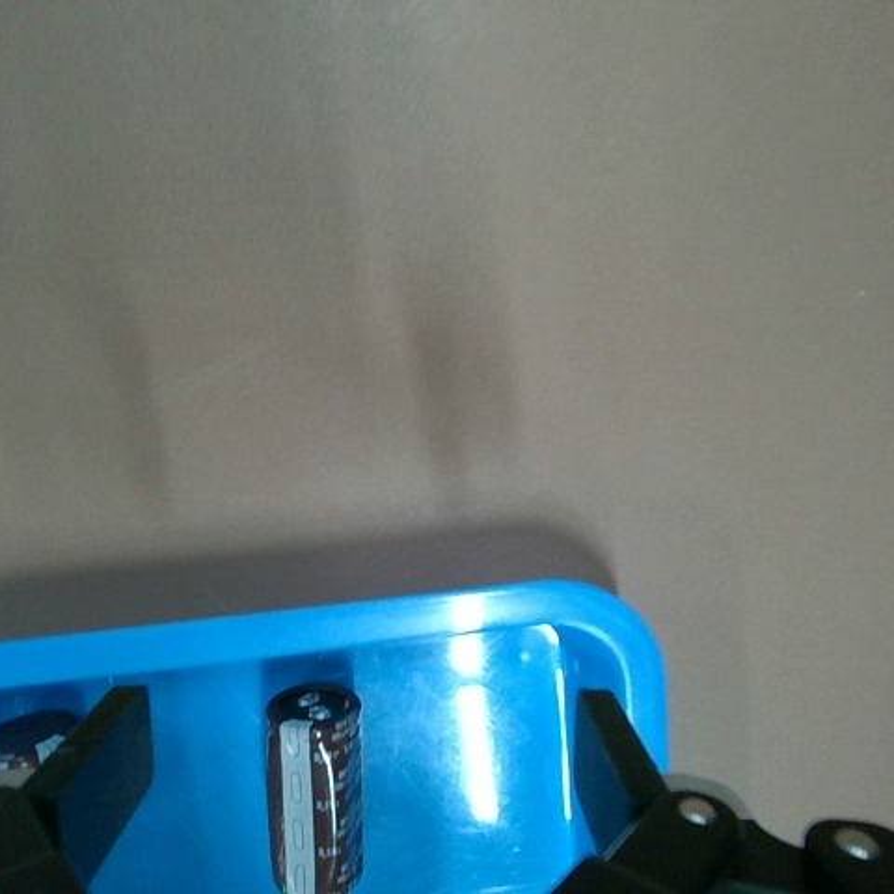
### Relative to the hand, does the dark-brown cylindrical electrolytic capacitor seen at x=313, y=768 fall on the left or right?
Left.

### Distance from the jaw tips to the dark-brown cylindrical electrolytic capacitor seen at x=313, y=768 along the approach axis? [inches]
1.9 inches.

